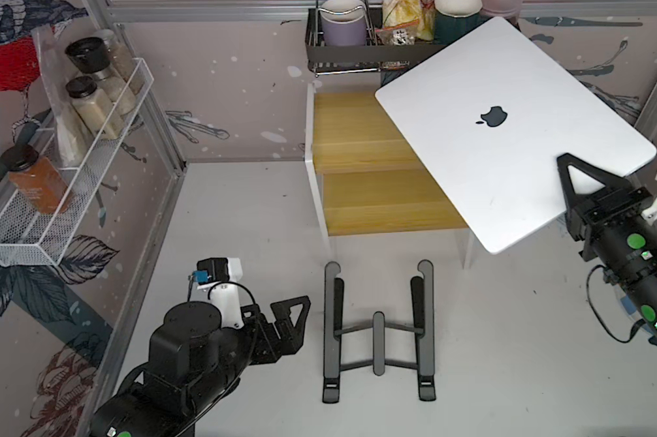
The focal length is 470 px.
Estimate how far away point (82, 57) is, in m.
0.786
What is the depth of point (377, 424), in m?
0.857
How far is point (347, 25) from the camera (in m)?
0.823
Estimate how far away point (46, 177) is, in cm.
68.7
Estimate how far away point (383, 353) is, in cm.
86.3
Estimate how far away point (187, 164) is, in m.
1.264
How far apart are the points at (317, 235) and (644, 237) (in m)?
0.566
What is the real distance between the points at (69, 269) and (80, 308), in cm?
8.1
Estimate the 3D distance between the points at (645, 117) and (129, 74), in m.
1.162
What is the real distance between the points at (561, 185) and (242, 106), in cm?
85.8
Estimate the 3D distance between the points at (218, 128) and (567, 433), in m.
1.018
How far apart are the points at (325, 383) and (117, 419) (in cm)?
45.3
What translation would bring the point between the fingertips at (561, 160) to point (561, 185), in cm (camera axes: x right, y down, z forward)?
-0.7, 2.8, -1.9
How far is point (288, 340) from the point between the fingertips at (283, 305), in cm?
10.1
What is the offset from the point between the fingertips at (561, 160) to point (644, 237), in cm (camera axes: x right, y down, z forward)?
4.6, 8.0, -8.5
